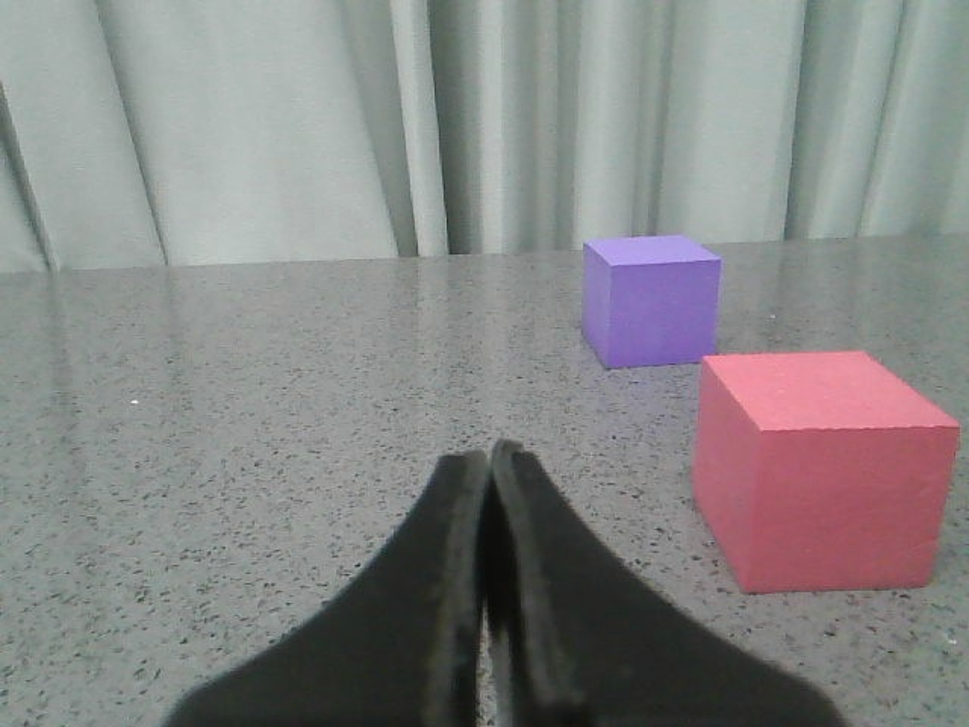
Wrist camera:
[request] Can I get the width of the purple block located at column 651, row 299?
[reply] It measures about 8.1 cm.
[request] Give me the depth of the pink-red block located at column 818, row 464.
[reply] Approximately 22.4 cm.
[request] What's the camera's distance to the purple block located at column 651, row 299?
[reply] Looks like 40.0 cm.
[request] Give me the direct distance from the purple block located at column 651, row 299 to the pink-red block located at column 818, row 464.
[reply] Around 18.5 cm, point to point.
